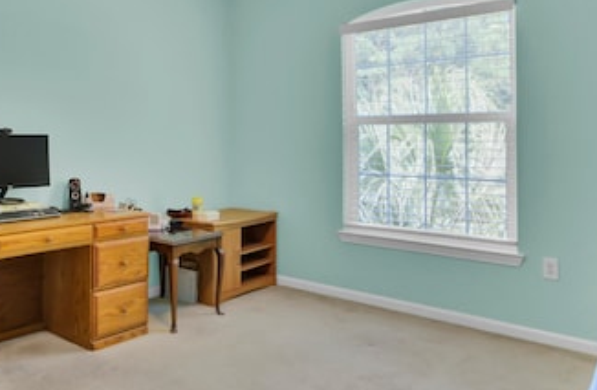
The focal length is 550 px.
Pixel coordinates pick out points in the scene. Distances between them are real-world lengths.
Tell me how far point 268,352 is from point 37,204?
5.36 feet

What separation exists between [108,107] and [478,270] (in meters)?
2.75

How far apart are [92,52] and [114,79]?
0.87 feet

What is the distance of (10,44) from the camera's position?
3.10 m

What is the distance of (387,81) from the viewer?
4.18 meters

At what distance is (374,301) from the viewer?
4281 mm

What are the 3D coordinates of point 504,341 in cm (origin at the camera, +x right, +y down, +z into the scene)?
(122, 87, 370)

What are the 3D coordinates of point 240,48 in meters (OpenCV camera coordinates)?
(-0.52, -1.32, 4.79)

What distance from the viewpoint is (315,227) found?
4538mm

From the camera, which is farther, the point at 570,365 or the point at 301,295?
the point at 301,295

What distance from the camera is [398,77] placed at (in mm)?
4130

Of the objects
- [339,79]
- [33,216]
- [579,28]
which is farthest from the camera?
[339,79]

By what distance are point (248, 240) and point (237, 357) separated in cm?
161

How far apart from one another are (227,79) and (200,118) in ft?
1.66

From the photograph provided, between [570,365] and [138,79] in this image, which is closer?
[570,365]

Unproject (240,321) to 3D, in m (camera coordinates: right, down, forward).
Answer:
(-0.41, 0.85, 3.79)

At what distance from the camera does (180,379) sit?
2.84 m

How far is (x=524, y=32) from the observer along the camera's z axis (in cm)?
358

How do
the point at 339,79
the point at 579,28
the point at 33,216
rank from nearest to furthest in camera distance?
the point at 33,216
the point at 579,28
the point at 339,79

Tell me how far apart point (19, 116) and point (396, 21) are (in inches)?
106

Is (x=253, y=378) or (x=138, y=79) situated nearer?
(x=253, y=378)

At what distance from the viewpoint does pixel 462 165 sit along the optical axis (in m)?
3.95

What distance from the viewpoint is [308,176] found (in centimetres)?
454
